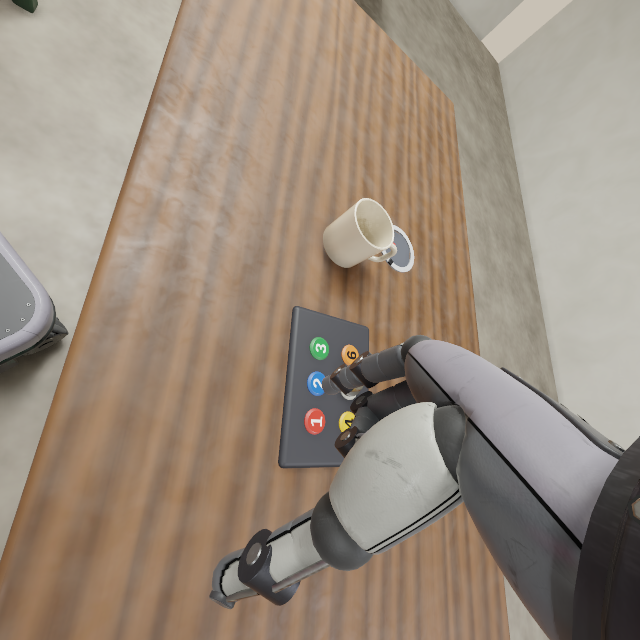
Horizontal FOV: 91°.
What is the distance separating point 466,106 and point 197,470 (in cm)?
432.3

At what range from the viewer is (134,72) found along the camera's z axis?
128.2 centimetres

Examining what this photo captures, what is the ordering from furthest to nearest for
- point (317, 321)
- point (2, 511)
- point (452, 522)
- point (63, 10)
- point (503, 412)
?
point (63, 10) → point (2, 511) → point (452, 522) → point (317, 321) → point (503, 412)

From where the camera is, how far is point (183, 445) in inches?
15.52

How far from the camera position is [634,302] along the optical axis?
9.081 ft

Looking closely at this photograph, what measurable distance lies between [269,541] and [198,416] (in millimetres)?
358

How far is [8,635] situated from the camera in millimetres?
279

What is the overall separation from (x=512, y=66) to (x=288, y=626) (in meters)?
6.24

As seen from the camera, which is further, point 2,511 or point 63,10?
point 63,10

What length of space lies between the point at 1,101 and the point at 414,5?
3.91 meters

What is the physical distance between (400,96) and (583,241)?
10.926ft

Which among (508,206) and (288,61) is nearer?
(288,61)

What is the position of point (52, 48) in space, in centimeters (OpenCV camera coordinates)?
(-96.3, -97.7, 112.2)

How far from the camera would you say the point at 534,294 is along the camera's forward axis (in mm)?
3325

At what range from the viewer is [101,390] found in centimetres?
35.8

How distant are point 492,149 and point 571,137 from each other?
0.86 m

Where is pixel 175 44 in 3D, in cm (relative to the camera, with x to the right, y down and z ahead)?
(-24.3, -46.3, 52.4)

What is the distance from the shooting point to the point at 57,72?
1.11 metres

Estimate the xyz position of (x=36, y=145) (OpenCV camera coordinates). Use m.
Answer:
(-0.934, -0.575, 1.027)

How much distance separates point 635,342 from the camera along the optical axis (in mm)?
2703

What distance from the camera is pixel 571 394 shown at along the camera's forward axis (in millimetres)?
2981

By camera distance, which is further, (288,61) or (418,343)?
(288,61)

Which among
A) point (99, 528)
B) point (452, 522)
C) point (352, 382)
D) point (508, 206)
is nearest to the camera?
point (352, 382)
